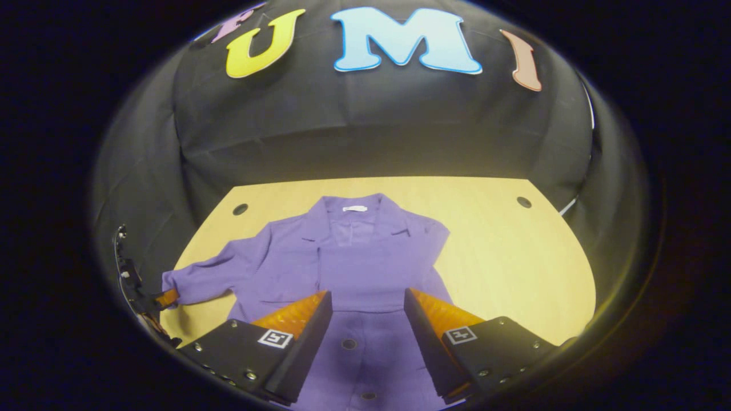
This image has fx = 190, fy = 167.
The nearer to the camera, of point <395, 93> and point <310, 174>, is point <395, 93>.
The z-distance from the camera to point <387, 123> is 42.1 cm.
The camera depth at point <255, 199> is 49.9 cm.
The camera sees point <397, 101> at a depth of 37.2 cm.
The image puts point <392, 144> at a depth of 46.7 cm.
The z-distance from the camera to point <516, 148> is 42.1 cm.
